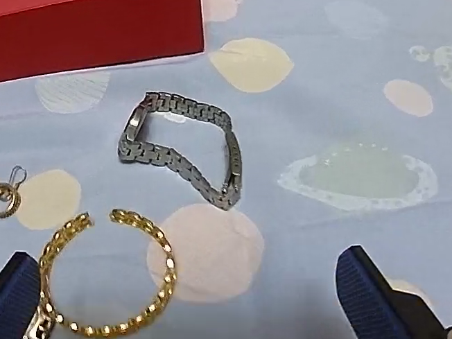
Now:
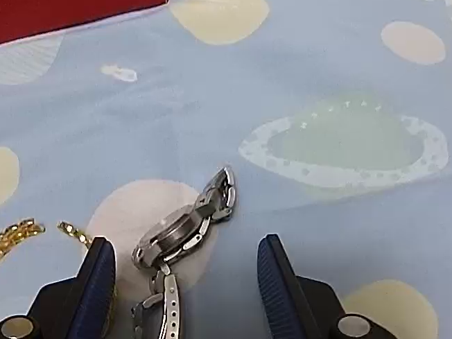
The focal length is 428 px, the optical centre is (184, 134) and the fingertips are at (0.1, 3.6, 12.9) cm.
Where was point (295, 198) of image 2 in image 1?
[322, 216]
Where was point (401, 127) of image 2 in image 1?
[402, 164]
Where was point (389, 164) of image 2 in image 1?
[393, 193]
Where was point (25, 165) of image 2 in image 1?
[85, 187]
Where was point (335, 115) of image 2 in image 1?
[351, 154]
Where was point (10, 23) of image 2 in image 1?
[51, 56]
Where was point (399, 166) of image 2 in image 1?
[401, 194]
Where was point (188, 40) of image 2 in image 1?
[225, 86]
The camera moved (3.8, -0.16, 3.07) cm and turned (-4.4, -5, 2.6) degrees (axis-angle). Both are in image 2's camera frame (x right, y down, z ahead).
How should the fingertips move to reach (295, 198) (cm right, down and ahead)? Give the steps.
Match in image 1: (322, 216)
Lens distortion: too large to triangulate
Depth by eye ≈ 13.7 cm
Right of the camera ≈ 3.7 cm
Down from the camera ≈ 2.1 cm
Offset = (right, down, depth) − fingertips = (3.7, 2.1, 13.7) − (0.1, 3.6, 12.9) = (3.6, -1.5, 0.8) cm
Is that point where the fingertips would close? maybe
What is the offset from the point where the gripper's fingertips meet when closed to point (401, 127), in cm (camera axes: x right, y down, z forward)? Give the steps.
Match in image 1: (402, 164)
Lens distortion: too large to triangulate
Depth by eye ≈ 14.2 cm
Right of the camera ≈ 7.9 cm
Down from the camera ≈ -0.2 cm
Offset = (right, down, depth) − fingertips = (7.9, -0.2, 14.2) − (0.1, 3.6, 12.9) = (7.8, -3.8, 1.3) cm
Is that point where the fingertips would close? no
